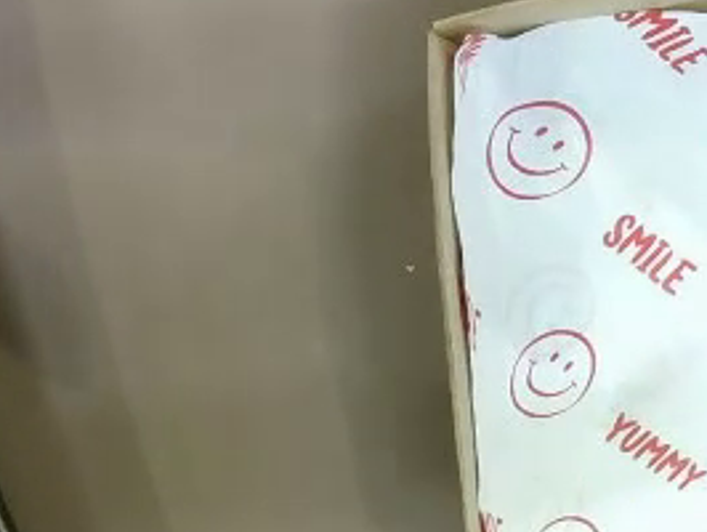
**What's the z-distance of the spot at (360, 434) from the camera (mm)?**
184 mm

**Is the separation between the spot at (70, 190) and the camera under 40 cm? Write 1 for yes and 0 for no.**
1

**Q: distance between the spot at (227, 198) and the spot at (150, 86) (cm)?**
2.4 cm

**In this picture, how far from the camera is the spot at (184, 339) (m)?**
0.177 m

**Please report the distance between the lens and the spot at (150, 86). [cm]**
16.0 cm

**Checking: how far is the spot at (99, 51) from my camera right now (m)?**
0.158 m

